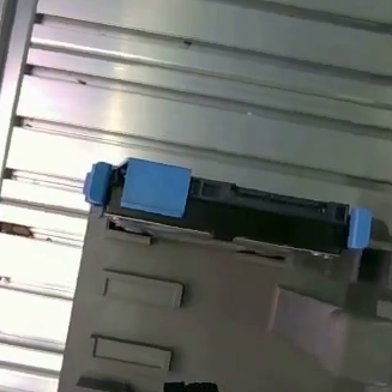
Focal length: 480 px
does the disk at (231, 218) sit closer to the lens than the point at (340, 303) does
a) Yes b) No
a
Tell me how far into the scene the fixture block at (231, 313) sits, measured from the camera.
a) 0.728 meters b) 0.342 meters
b
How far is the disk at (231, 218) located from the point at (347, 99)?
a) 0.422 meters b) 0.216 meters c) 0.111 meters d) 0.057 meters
b
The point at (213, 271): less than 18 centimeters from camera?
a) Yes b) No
b
